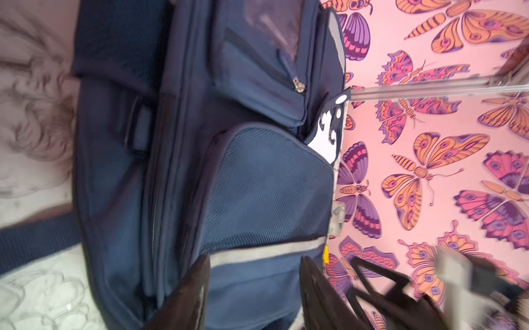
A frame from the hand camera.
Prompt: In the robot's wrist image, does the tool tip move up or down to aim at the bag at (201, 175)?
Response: up

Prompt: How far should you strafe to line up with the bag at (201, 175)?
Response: 36 millimetres left

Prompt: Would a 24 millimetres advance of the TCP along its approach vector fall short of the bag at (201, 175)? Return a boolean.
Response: true

